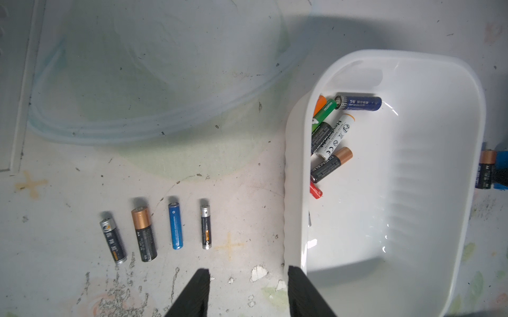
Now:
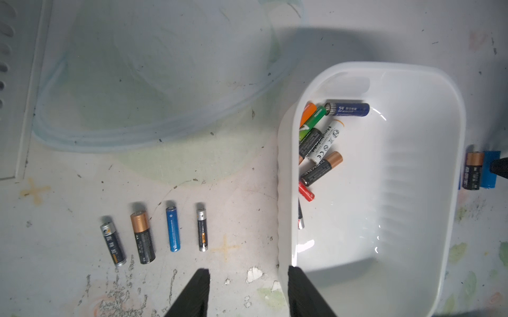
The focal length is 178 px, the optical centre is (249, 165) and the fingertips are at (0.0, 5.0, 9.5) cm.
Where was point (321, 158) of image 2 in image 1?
[330, 154]
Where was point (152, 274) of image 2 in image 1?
[153, 272]
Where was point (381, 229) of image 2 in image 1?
[389, 228]
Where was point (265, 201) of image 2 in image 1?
[271, 198]
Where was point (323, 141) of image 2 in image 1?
[333, 136]
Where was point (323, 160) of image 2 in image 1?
[332, 156]
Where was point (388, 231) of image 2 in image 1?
[397, 230]
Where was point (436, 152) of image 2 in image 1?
[452, 148]
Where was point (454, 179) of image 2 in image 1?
[471, 176]
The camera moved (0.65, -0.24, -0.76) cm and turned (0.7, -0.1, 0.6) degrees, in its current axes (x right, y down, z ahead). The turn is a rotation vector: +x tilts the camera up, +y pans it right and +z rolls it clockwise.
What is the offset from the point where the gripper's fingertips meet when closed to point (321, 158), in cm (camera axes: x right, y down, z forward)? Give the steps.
Match in image 1: (330, 154)
Lens distortion: small
Without the rotation = (330, 154) rotated by (-0.7, 0.1, -0.6) degrees = (330, 155)
Disparity in x = 330 − 321 = 9 px, too small to triangulate
Depth by eye ≈ 20.0 cm
Right of the camera = (x − centre x) × depth / focal length = (321 − 249) × 20.0 / 178 = 8.1 cm
Down from the camera = (y − centre y) × depth / focal length = (158 − 165) × 20.0 / 178 = -0.8 cm
Offset = (right, down, depth) − fingertips = (8.1, -0.8, 20.0) − (0.0, 5.0, 9.5) = (8.1, -5.8, 10.5) cm
Between the fingers? no
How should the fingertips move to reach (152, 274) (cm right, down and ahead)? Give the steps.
Match in image 1: (153, 272)
Lens distortion: small
Without the rotation = (153, 272) rotated by (-0.7, 0.1, -0.6) degrees = (154, 276)
Disparity in x = 154 − 152 = 2 px, too small to triangulate
Depth by eye ≈ 19.2 cm
Right of the camera ≈ -10.5 cm
Down from the camera ≈ 11.0 cm
Offset = (right, down, depth) − fingertips = (-10.5, 11.0, 19.2) − (0.0, 5.0, 9.5) = (-10.5, 6.0, 9.7) cm
Between the fingers? no
